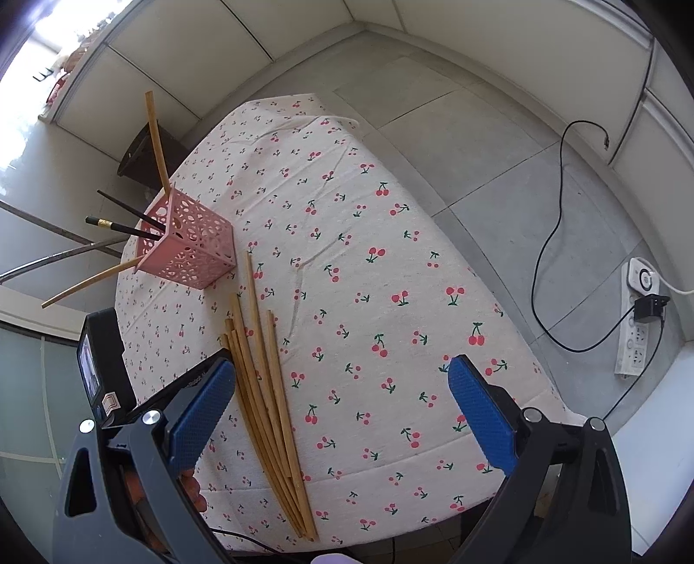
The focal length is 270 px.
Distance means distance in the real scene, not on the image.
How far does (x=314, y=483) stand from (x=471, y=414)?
19.0 cm

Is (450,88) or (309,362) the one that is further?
(450,88)

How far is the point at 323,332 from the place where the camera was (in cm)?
23.2

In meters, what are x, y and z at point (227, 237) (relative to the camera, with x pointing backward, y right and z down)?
(-0.300, -0.139, -0.060)

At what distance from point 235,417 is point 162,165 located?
0.910 ft

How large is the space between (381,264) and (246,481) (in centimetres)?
27.2

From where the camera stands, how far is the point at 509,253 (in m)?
0.42

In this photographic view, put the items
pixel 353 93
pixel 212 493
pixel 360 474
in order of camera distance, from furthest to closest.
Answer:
pixel 353 93 > pixel 212 493 > pixel 360 474

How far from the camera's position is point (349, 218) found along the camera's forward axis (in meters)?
0.25

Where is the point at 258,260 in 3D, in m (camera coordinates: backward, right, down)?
(-0.285, -0.093, -0.029)

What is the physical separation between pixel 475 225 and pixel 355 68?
0.75 m

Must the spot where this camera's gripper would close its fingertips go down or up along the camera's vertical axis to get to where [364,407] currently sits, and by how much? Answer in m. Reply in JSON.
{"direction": "down", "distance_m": 0.061}

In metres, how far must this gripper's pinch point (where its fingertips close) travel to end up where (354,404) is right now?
0.10

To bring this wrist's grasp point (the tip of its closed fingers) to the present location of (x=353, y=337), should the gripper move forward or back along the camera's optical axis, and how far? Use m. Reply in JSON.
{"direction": "forward", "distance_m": 0.091}

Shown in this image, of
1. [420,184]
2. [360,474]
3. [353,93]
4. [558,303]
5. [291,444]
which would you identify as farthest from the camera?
[353,93]

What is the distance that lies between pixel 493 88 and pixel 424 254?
696 mm

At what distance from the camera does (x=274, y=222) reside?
289 mm

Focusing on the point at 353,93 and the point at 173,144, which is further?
the point at 173,144

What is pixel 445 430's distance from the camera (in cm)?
17.1

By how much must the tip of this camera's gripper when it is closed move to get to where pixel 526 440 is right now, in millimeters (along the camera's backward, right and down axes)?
(76, 51, 7)

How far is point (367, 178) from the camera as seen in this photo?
10.02 inches

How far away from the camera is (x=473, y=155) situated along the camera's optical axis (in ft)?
1.60

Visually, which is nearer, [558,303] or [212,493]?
[212,493]

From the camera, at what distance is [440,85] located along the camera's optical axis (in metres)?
0.57

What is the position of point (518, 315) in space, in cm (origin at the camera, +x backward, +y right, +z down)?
(-39.1, 30.5, 5.0)

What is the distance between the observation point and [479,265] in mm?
439
